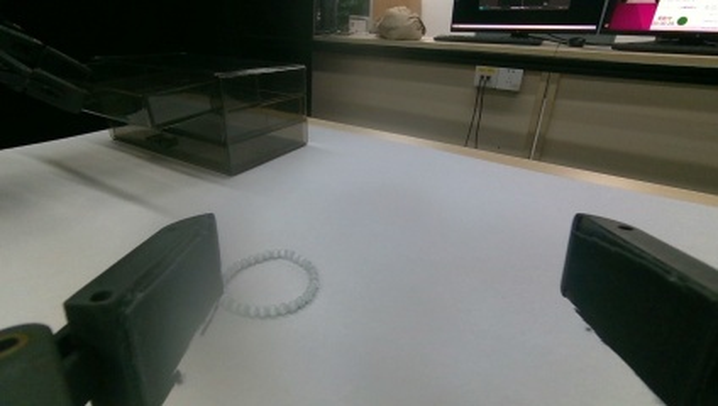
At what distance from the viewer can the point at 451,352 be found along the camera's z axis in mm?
192

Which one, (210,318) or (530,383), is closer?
(530,383)

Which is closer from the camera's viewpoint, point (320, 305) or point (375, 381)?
point (375, 381)

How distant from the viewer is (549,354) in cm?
19.3

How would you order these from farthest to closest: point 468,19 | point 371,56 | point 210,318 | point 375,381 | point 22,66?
point 468,19 > point 371,56 > point 22,66 > point 210,318 > point 375,381

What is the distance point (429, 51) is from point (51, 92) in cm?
135.8

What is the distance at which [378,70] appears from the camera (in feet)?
5.233

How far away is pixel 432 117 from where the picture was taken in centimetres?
155.6

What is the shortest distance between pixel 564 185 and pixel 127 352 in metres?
0.425

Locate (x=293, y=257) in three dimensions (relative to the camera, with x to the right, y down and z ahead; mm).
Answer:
(-45, 39, 260)

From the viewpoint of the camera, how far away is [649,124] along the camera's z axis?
4.021ft

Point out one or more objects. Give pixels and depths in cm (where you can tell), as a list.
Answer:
- wall socket [498, 80]: 136.5 cm
- lit computer monitors [583, 16]

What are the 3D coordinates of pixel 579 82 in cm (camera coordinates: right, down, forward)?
(77.4, -42.1, 127.7)

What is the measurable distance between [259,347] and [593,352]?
6.96 inches

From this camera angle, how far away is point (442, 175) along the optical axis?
0.407 meters

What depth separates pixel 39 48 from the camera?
355mm

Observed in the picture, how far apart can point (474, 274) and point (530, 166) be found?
11.00 inches

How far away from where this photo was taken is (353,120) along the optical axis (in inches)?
69.06
